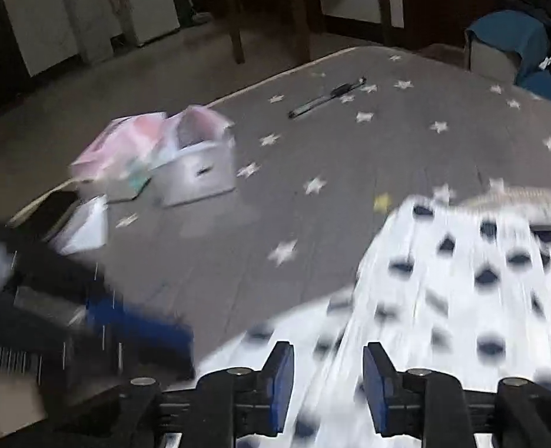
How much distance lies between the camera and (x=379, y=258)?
34.0 centimetres

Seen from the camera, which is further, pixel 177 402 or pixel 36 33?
pixel 36 33

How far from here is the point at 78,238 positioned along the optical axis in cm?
44.7

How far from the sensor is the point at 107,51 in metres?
4.043

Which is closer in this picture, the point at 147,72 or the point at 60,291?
the point at 60,291

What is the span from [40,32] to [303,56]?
10.157 feet

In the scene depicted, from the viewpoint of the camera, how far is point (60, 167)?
2.306 meters

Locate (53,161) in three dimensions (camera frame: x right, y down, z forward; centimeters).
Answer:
(-134.7, -38.5, 239.5)

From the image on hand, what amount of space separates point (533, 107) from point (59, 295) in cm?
58.0

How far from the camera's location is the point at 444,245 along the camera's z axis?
0.339m

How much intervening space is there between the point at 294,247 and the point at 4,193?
2.511 metres

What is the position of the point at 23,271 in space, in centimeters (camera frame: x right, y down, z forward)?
(-14.2, 2.4, 21.5)

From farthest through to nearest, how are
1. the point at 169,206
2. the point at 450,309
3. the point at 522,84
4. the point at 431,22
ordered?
the point at 431,22 > the point at 522,84 > the point at 169,206 > the point at 450,309

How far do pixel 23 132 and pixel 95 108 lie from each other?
0.715 metres

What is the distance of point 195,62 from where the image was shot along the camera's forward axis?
3174mm

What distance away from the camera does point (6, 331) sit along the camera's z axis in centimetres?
16.5

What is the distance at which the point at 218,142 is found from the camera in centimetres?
44.5

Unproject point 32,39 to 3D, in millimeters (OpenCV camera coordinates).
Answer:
(-2538, -1894, 3722)

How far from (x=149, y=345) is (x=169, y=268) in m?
0.193

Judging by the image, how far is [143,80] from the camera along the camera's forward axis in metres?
3.147

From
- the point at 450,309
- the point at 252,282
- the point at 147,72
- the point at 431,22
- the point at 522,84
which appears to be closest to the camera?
the point at 450,309

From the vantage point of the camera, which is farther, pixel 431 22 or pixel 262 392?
pixel 431 22

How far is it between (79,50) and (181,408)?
187.70 inches
